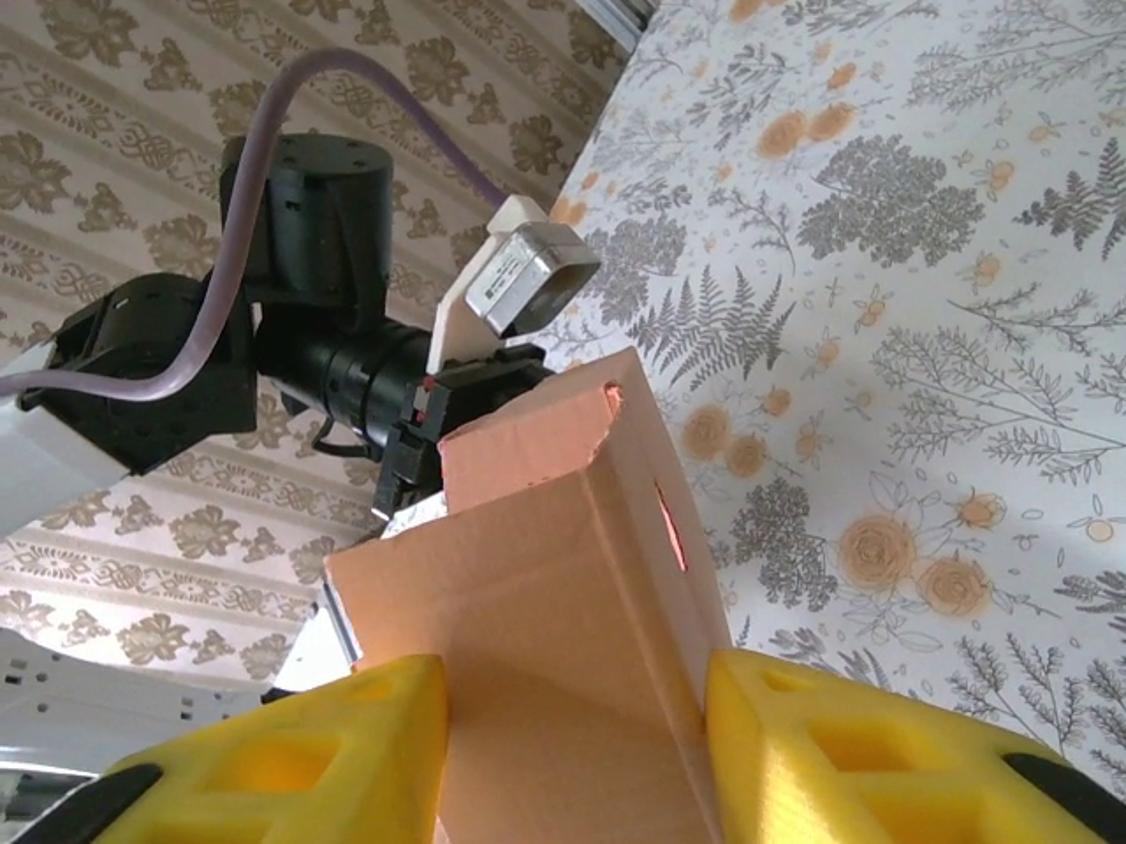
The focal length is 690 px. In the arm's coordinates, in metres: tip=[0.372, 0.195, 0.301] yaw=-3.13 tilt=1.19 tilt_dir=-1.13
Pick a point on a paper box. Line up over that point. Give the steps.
Paper box: pixel (560, 589)
Where the gripper would land: (576, 683)
Offset right in the image ≈ 0.008 m (as if seen from straight overhead; perspective puts the point's pixel left of the landing spot)
Offset up in the image ≈ 0.008 m
Image right, in the arm's axes = (cos(yaw), sin(yaw)) = (cos(-3.13), sin(-3.13)) = (-1.000, -0.012)
Image up, in the arm's axes = (-sin(yaw), cos(yaw)) = (0.012, -1.000)
Move = offset right * image right + offset up * image up = 0.008 * (-1.000, -0.012) + 0.008 * (0.012, -1.000) = (-0.008, -0.008) m
Goal = tip + move = (0.372, 0.195) + (-0.008, -0.008) = (0.364, 0.187) m
Distance to move = sqrt((-0.008)^2 + (-0.008)^2) = 0.011 m
Already lined up (within 0.02 m)? 0.011 < 0.02, so yes
